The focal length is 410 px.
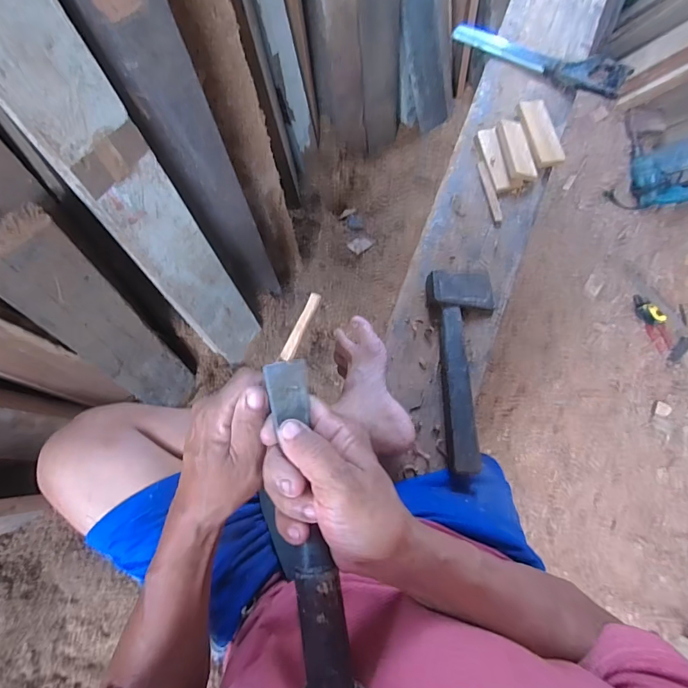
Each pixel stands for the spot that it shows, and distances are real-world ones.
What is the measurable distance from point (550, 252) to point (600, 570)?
955 mm

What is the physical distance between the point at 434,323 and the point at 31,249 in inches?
24.49

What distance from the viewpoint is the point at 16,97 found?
1.553 feet

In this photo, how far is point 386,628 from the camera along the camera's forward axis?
1.062 ft

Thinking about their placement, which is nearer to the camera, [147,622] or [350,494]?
[350,494]

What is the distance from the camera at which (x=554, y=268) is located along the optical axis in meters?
1.409

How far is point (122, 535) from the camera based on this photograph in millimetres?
453

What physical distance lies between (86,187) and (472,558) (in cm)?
66.4

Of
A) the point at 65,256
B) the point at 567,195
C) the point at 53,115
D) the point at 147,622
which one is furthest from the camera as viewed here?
the point at 567,195

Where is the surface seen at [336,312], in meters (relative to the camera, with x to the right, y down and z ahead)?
(-0.027, -0.091, 1.184)

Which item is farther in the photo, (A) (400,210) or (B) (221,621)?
(A) (400,210)

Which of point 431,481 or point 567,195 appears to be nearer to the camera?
point 431,481

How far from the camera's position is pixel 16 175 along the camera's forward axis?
56.5 cm

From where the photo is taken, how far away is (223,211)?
0.825 metres

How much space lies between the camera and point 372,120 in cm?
128.8

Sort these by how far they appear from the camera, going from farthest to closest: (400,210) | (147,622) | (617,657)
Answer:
(400,210) > (147,622) > (617,657)

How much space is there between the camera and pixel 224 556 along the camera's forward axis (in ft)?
1.512

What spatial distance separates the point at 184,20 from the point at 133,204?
308 millimetres

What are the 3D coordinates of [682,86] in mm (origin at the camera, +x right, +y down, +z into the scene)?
(1055, -810, 1358)

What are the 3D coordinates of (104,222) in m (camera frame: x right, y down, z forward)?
(-0.384, -0.194, 0.634)

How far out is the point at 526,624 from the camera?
0.307 meters

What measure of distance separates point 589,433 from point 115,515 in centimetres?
130.5

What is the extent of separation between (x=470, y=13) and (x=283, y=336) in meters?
1.120
